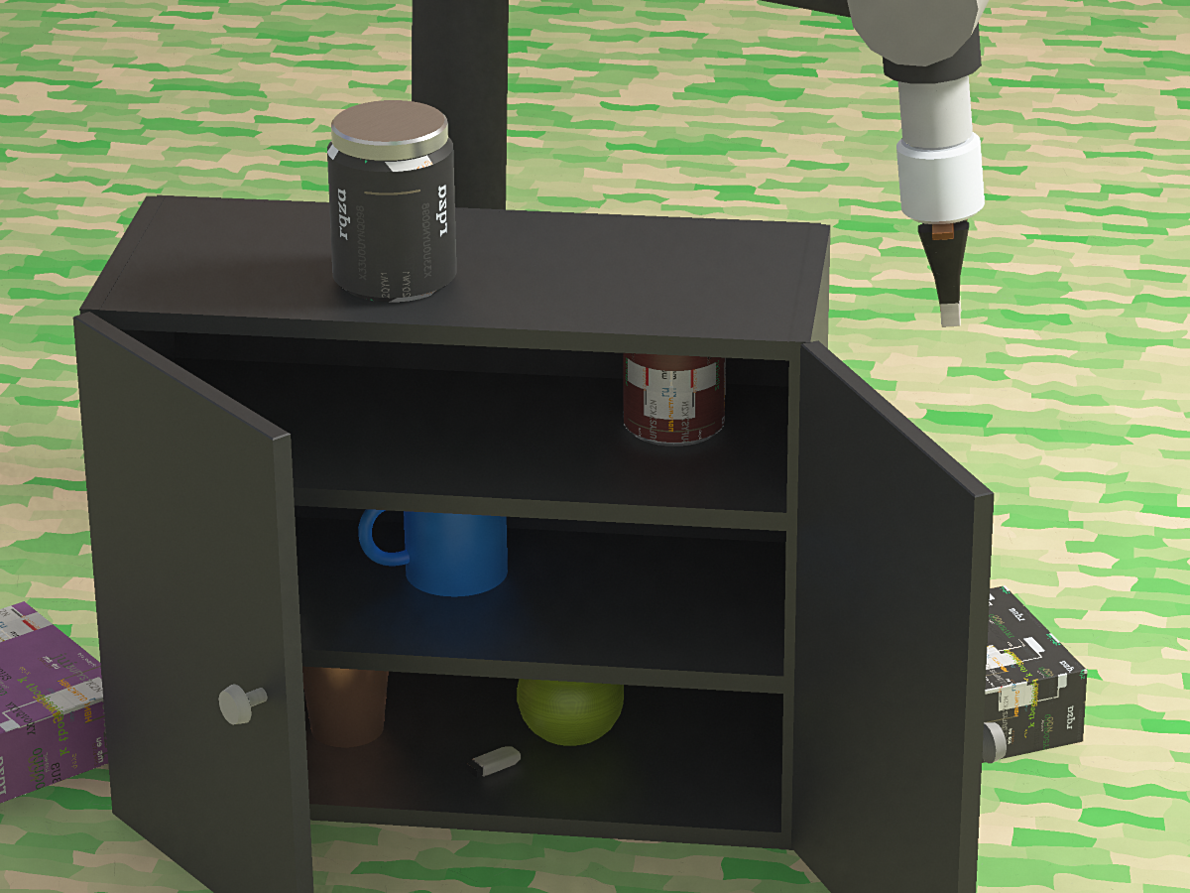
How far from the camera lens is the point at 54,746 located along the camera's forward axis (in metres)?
2.791

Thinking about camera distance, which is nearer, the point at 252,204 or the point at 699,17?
the point at 252,204

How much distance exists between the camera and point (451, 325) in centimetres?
255.7

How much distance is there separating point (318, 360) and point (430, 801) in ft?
1.130

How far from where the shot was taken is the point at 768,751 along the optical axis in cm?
281.0

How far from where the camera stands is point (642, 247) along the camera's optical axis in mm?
2673

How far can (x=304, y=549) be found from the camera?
2.826 meters

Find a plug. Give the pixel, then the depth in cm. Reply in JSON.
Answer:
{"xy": [493, 761], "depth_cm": 278.2}

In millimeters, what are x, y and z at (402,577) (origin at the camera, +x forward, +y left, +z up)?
(2784, 145, -99)

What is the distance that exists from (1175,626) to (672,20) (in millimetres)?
1461

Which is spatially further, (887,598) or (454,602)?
(454,602)

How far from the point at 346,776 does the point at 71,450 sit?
636 mm

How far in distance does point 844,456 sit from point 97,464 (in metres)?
0.532

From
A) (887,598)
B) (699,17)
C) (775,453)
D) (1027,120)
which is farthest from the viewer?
(699,17)

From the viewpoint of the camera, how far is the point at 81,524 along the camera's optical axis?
3.176 meters

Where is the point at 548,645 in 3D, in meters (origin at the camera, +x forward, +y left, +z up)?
(2.692, 0.034, -0.144)

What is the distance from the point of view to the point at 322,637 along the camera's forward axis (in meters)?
2.705

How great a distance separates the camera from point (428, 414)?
273.2 centimetres
